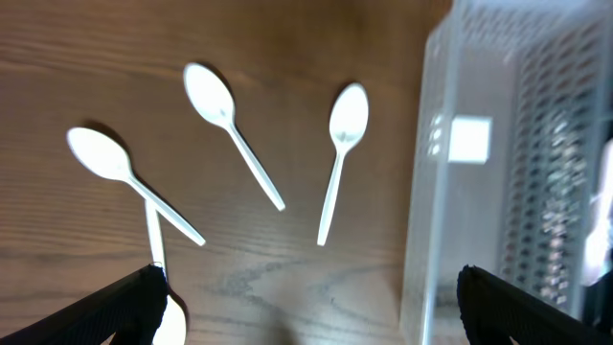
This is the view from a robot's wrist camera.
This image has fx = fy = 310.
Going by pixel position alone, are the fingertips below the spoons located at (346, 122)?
yes
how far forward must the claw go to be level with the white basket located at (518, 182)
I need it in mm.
about 215 millimeters
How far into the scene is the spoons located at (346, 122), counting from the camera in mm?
about 320 millimeters
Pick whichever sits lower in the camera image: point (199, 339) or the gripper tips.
point (199, 339)
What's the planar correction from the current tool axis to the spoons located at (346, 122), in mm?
right: 38 millimeters, down: 22 millimeters
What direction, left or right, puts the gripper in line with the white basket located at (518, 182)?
right
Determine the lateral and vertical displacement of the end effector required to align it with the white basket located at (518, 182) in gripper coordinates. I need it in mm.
right: 219 millimeters, down: 79 millimeters
